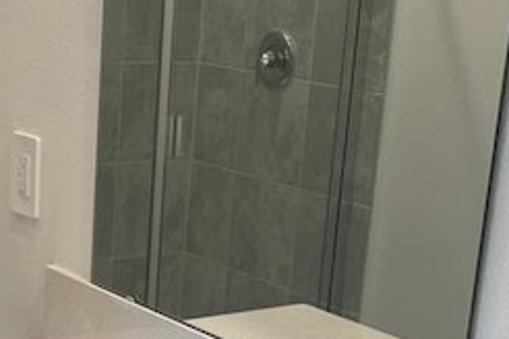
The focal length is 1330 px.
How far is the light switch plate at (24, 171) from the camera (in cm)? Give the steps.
Endpoints: (27, 132), (25, 220)
True size ≈ 14.5 cm
Apparent size = √((27 − 25)² + (220 − 132)²) = 88 px
Depth = focal length × true size ÷ apparent size = 1330 × 14.5 ÷ 88 = 219.1 cm
